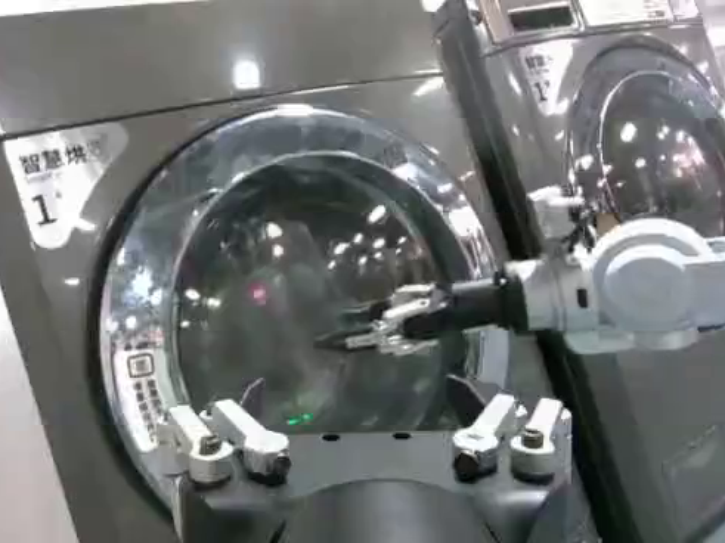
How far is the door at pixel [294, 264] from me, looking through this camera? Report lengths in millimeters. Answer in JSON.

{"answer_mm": 631}

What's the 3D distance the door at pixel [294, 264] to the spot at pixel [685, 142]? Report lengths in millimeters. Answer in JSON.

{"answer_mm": 898}

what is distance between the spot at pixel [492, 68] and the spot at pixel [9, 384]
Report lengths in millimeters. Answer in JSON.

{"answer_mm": 1214}

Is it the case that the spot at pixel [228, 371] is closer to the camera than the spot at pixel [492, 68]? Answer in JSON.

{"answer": true}

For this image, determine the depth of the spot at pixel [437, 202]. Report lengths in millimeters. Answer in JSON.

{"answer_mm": 686}

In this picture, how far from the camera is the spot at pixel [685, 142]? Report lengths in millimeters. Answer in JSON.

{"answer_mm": 1042}

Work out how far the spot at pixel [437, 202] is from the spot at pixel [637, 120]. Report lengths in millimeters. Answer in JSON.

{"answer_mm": 548}

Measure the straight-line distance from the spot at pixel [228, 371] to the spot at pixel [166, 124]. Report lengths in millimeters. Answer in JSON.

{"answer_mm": 298}

